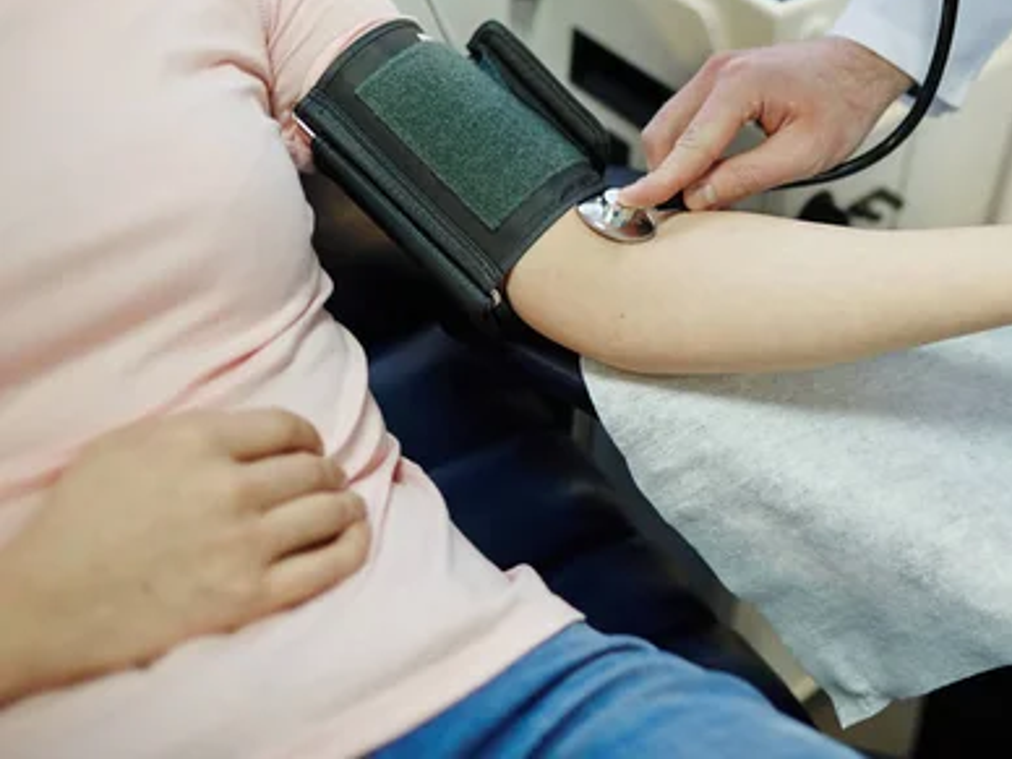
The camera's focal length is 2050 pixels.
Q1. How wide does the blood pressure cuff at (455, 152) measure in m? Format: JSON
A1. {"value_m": 0.13}

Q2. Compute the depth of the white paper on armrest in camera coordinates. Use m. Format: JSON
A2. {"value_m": 0.93}

